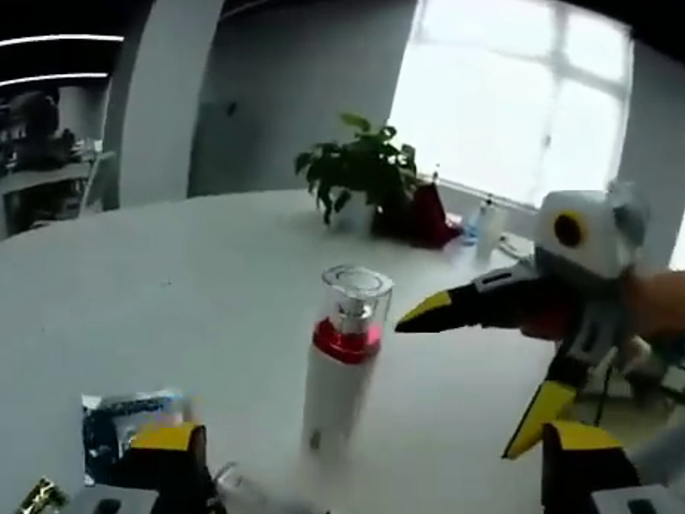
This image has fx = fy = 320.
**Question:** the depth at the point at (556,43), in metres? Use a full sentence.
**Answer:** The point at (556,43) sits 1.565 metres from the camera.

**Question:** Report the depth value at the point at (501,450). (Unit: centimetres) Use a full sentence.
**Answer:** From where the picture was taken, the point at (501,450) is about 24.9 centimetres away.

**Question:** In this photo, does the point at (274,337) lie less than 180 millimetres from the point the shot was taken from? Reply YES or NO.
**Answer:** NO

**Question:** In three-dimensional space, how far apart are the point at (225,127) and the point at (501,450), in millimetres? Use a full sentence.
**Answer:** The 3D distance between the point at (225,127) and the point at (501,450) comes to 3559 millimetres.

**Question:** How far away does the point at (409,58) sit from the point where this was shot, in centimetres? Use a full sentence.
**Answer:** The distance from the camera to the point at (409,58) is 215.3 centimetres.

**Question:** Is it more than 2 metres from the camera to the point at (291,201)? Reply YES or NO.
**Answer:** NO

